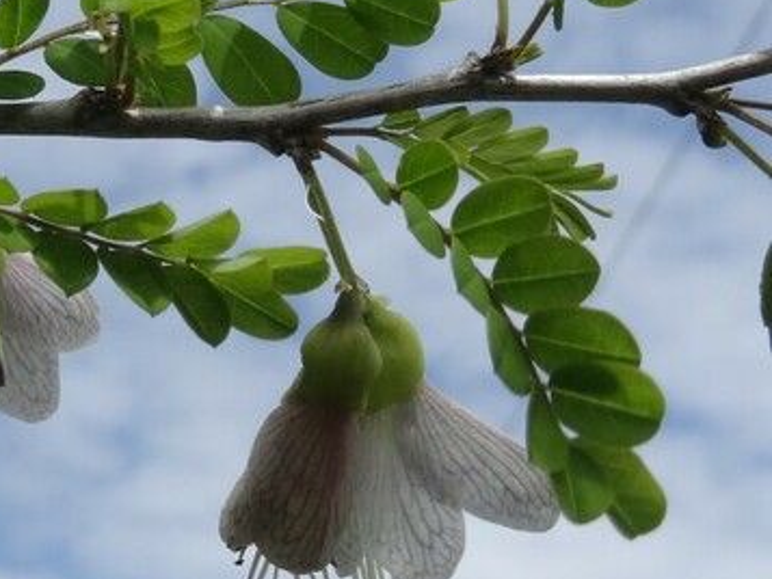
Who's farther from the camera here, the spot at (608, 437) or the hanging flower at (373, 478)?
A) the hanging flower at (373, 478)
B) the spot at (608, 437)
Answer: A)
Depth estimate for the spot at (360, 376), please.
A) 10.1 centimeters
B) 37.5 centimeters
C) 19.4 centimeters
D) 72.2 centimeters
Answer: B)
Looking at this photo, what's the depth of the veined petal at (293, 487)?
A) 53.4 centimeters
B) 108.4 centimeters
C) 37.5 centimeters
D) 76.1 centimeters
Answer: C)
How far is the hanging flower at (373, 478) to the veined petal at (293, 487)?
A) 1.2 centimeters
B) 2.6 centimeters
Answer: A)
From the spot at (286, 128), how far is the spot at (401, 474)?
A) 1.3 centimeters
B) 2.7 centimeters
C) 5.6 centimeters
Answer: C)
